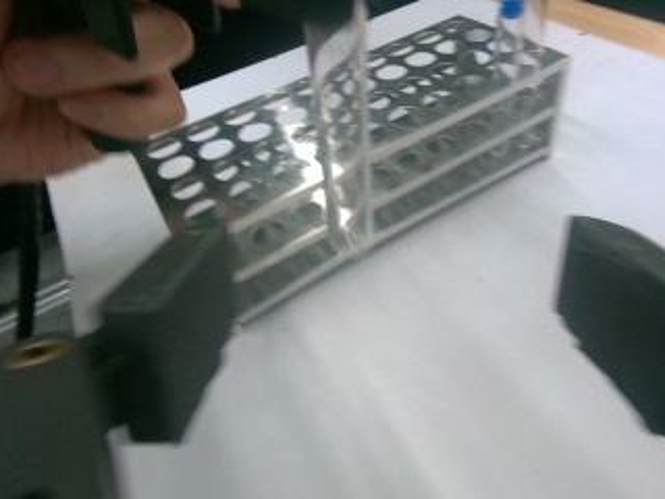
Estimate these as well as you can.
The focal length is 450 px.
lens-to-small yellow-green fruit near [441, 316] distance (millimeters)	Small yellow-green fruit not visible
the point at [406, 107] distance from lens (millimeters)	247
